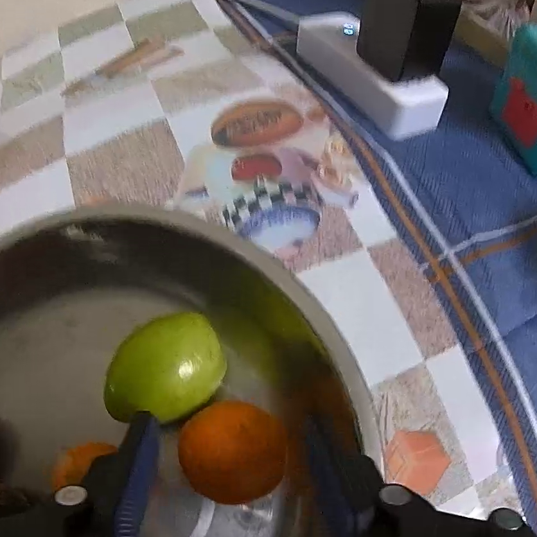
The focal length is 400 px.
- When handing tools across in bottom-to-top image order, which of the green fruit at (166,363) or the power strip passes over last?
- The power strip
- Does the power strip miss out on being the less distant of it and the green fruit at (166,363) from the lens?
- Yes
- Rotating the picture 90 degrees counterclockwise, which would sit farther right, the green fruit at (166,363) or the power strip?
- The green fruit
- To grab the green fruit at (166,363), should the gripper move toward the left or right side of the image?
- Left
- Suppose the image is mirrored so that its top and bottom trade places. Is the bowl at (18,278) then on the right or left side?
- Left
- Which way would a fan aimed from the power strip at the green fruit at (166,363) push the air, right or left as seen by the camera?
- Left
